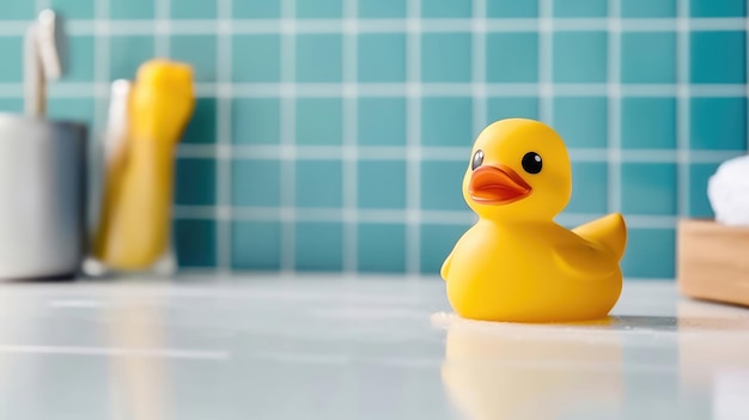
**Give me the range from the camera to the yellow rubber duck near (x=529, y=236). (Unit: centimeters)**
61.6 cm

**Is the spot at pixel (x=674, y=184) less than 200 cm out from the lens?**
yes

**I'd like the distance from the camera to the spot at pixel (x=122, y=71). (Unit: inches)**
34.6 in

